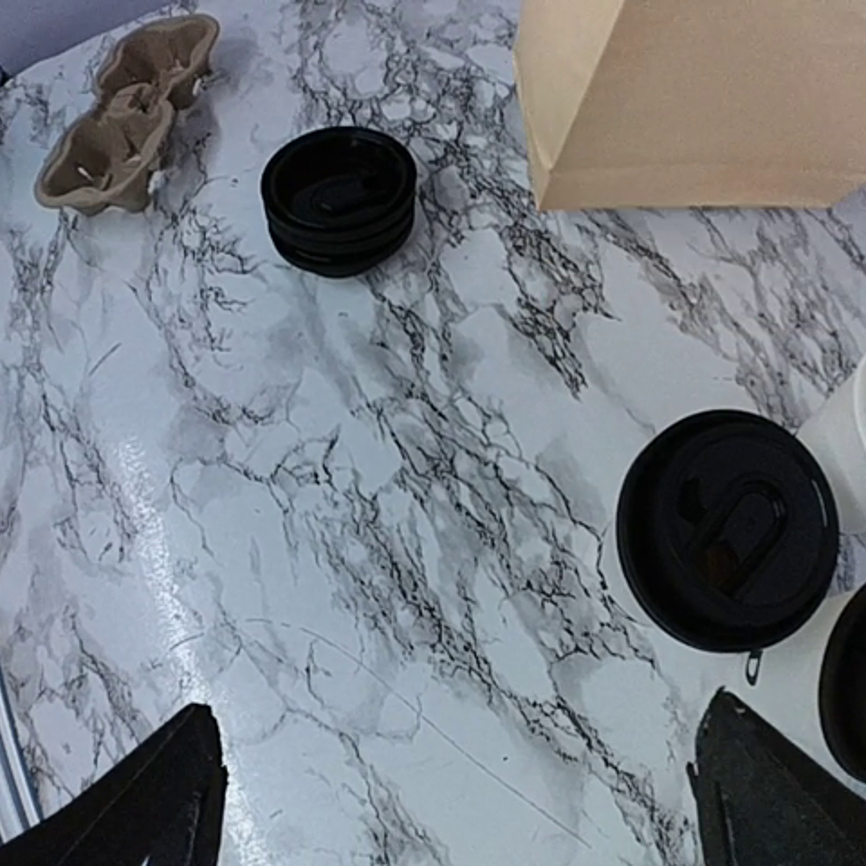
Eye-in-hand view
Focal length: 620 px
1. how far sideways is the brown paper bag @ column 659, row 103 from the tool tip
From here, 9.7 centimetres right.
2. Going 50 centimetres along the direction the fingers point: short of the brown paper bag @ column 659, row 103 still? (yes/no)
No.
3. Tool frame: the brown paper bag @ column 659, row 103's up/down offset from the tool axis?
Shift 11.3 centimetres up to line up.
